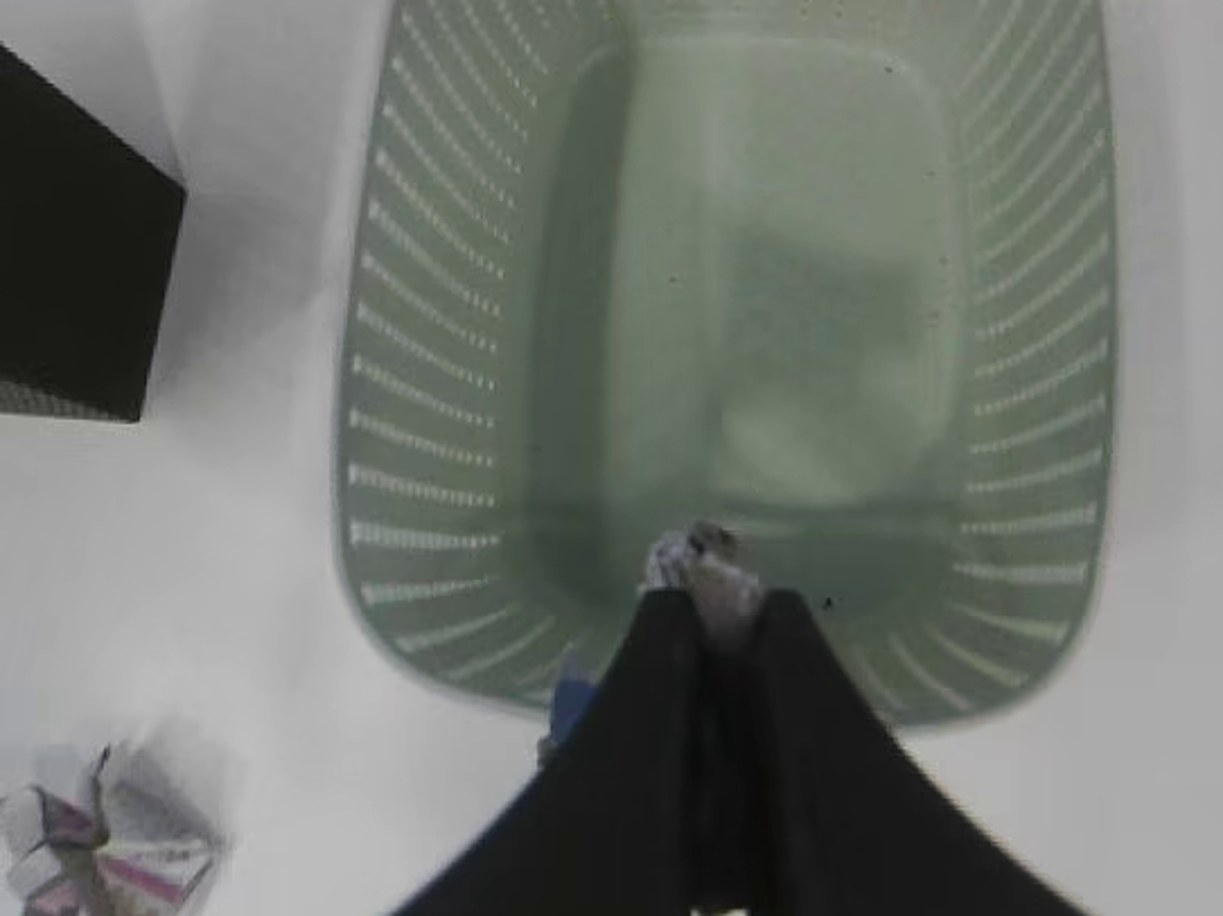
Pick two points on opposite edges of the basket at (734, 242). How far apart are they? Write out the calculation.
Physical size ~ 15.8 cm
Edge pixels: (350, 309), (1113, 309)
Size in pixels = 1113 - 350 = 763 px
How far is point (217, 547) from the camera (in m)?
0.307
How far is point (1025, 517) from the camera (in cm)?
25.2
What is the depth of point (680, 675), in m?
0.097
